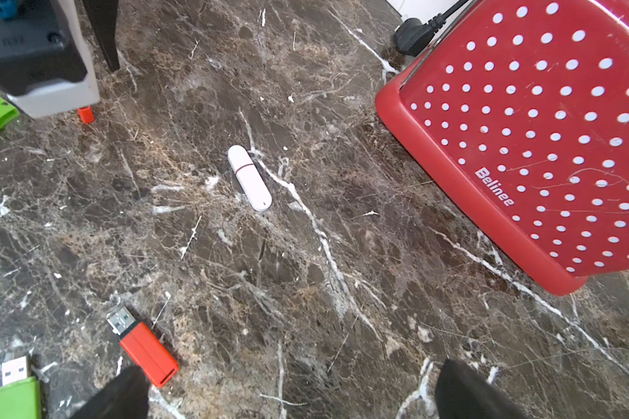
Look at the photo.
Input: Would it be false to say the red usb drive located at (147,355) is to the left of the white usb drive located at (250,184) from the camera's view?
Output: No.
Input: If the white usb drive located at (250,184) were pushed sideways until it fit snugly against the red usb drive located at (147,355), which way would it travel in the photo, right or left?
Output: Left.
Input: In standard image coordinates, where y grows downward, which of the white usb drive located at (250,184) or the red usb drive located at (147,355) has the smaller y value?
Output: The white usb drive.
